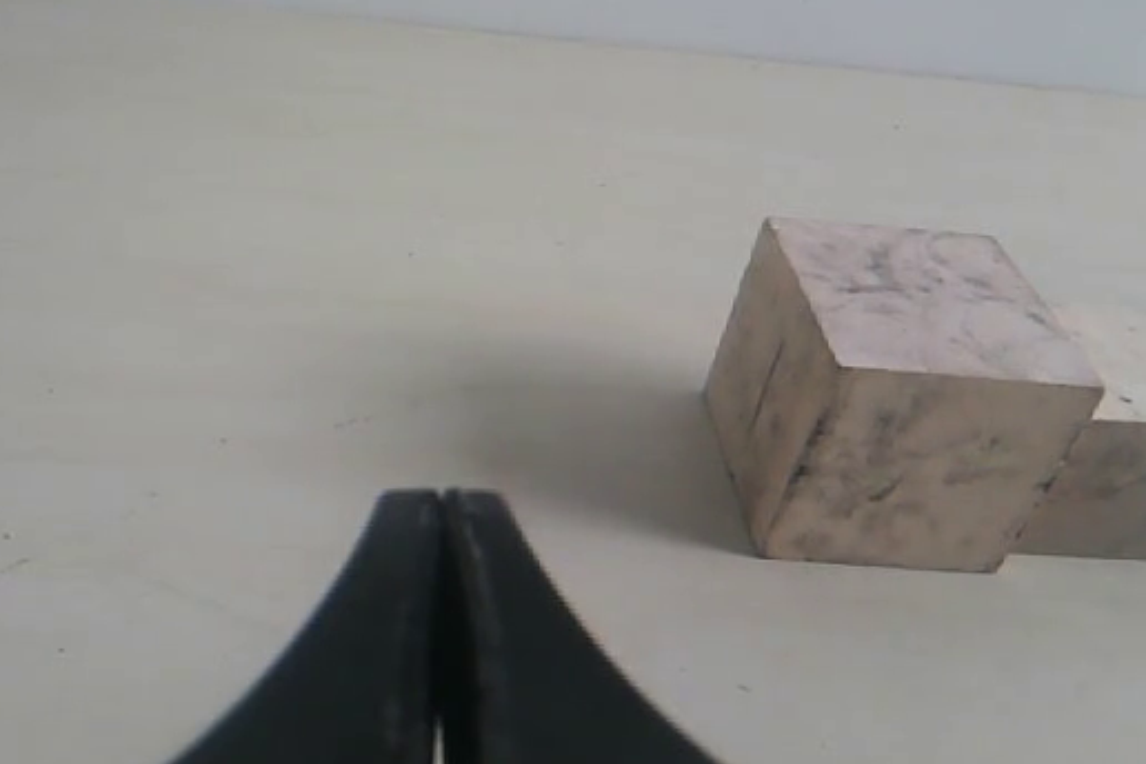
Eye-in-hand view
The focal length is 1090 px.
Looking at the smallest cube at (x=900, y=396), how wide is it?
(1) 0.24 m (2) 0.48 m (3) 0.12 m
(3) 0.12 m
How far is the smallest cube at (x=900, y=396) from me, looking through this camera?
(1) 0.30 m (2) 0.17 m
(1) 0.30 m
